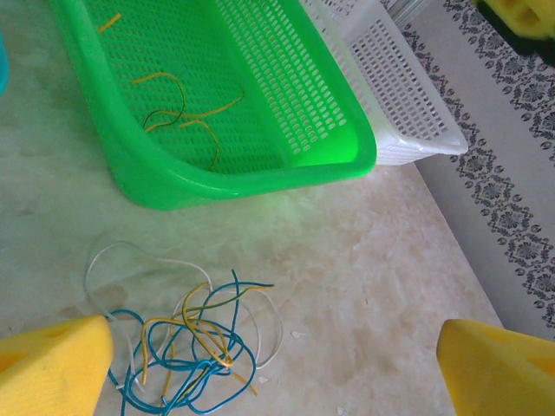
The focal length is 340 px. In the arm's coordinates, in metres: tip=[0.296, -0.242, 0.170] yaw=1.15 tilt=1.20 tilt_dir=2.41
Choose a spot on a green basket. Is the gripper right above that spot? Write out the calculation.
Green basket: at (260, 186)
Where the gripper would land: (106, 398)
Gap right in the picture ≈ 0.032 m
Gap up in the picture ≈ 0.110 m
Picture right, in the arm's axes = (cos(yaw), sin(yaw)) = (cos(1.15), sin(1.15)) = (0.408, 0.913)
Picture up, in the arm's axes = (-sin(yaw), cos(yaw)) = (-0.913, 0.408)
Move = gap right · picture right + gap up · picture up = 0.032 · (0.408, 0.913) + 0.110 · (-0.913, 0.408) = (-0.087, 0.074) m
New position = tip + move = (0.296, -0.242) + (-0.087, 0.074) = (0.209, -0.168) m
Length of the move = √((-0.087)² + 0.074²) = 0.114 m
Lined up (within 0.02 m)? 0.114 ≥ 0.02, so no
